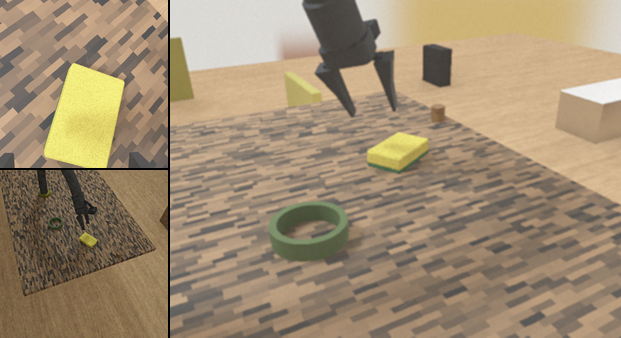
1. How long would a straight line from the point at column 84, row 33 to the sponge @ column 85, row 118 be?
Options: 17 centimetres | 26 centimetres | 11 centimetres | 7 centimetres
11 centimetres
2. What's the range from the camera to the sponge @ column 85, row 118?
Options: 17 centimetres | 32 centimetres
17 centimetres
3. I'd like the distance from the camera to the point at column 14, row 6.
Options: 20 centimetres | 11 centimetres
20 centimetres
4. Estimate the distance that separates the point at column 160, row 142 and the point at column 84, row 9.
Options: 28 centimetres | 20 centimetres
20 centimetres
